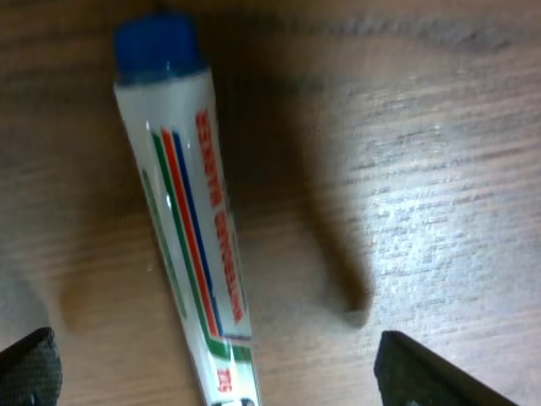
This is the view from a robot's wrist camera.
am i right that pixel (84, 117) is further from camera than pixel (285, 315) No
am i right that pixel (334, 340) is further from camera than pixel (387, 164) Yes
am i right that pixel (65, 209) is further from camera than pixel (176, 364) No
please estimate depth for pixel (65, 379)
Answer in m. 0.103
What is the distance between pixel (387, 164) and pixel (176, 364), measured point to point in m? 0.074
